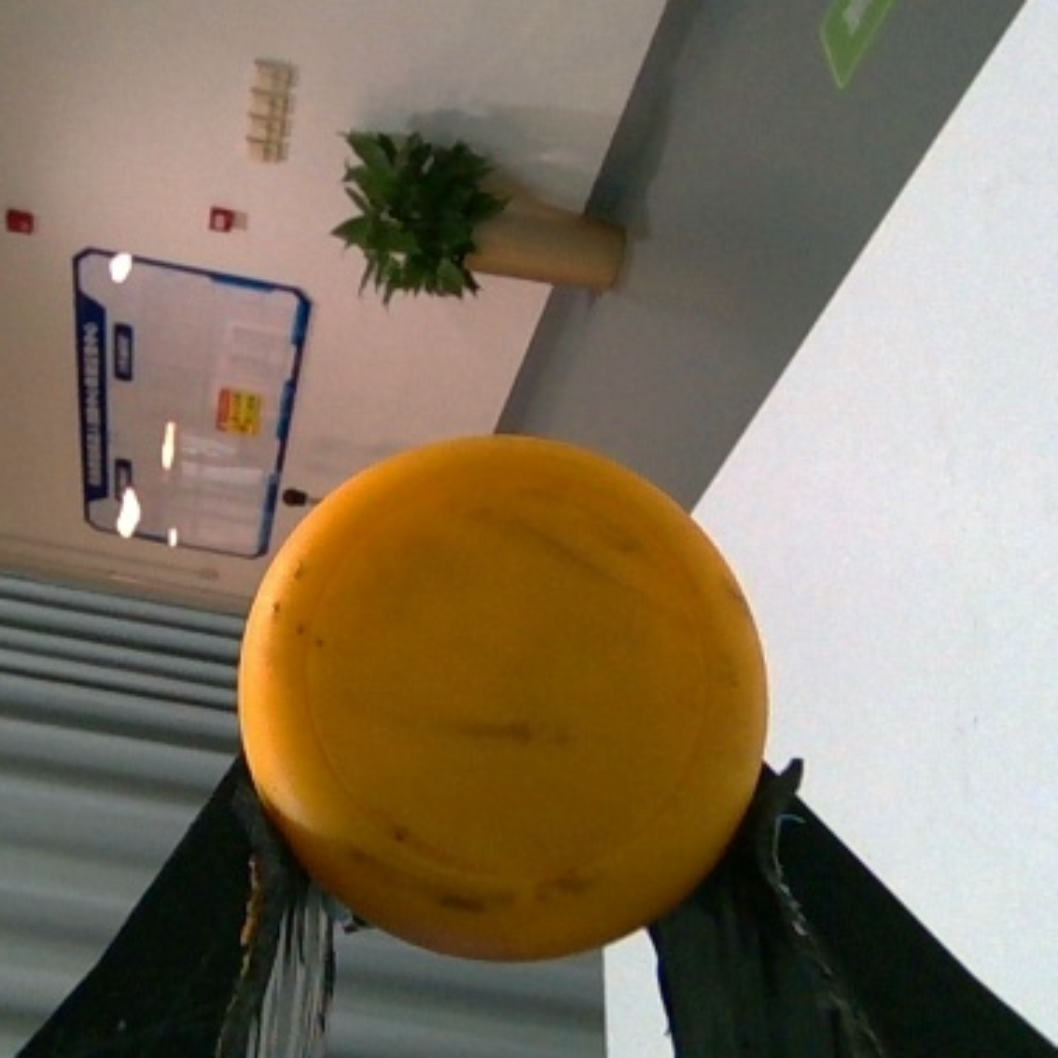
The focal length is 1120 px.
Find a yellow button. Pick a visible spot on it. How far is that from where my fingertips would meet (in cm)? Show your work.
Where the fingertips would meet: pixel (455, 721), depth: about 10.0 cm
Yellow button: pixel (499, 692), depth: about 7.6 cm
Ahead = object depth - fingertip depth = 7.6 - 10.0 = -2.4 cm
Right of the fingertips: about 0.1 cm
Down from the fingertips: about -0.7 cm
Total distance = sqrt(ahead^2 + right^2 + down^2) = sqrt((-2.4)^2 + 0.1^2 + (-0.7)^2) = 2.5 cm
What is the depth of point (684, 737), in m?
0.077
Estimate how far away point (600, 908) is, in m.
0.073
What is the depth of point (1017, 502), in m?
0.418
